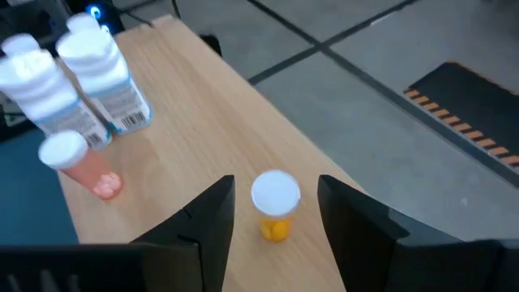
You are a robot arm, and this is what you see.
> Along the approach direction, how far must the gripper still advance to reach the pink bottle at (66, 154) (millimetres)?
The remaining forward travel before the fingers are even with the pink bottle at (66, 154) is 56 mm.
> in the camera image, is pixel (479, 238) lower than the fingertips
Yes.
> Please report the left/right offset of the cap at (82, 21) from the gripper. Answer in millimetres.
The left/right gap between the gripper fingers and the cap at (82, 21) measures 183 mm to the left.
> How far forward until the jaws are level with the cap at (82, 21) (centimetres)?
Depth-wise, along the approach, the cap at (82, 21) lies in front of the fingers by 18.6 cm.
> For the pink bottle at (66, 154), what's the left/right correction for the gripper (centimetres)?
Seen from the wrist camera, the pink bottle at (66, 154) is offset from the fingertips by 13.2 cm to the left.
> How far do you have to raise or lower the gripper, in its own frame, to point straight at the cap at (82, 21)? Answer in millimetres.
The gripper's vertical error to the cap at (82, 21), expressed in its own frame, is 78 mm up.
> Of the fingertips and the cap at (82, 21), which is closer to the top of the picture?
The cap at (82, 21) is closer to the top edge than the fingertips.
